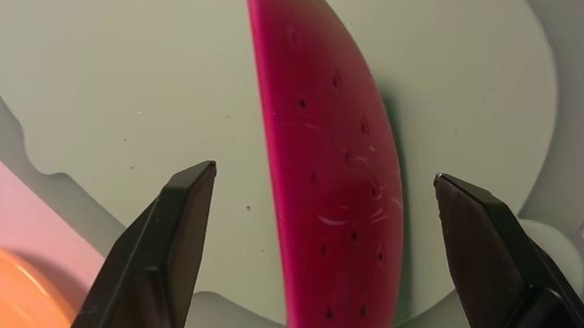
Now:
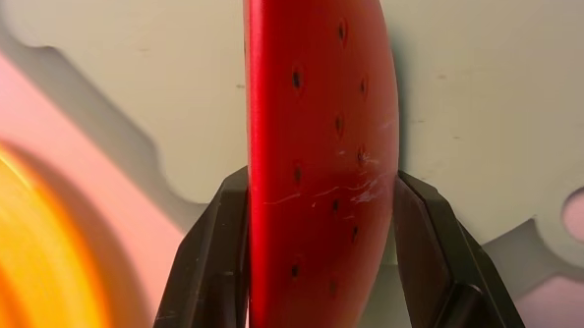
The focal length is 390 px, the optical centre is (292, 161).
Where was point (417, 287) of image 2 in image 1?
on the gripper
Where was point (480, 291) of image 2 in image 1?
on the gripper
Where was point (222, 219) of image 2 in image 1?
on the gripper
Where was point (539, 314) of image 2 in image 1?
out of view
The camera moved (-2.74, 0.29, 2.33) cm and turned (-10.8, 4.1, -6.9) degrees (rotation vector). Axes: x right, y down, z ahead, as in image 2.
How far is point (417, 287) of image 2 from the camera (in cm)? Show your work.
Match in image 1: it moves with the camera, so can't triangulate
Depth by eye: about 9.6 cm
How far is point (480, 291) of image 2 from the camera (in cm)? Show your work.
Match in image 1: it moves with the camera, so can't triangulate
Depth by eye: about 7.6 cm
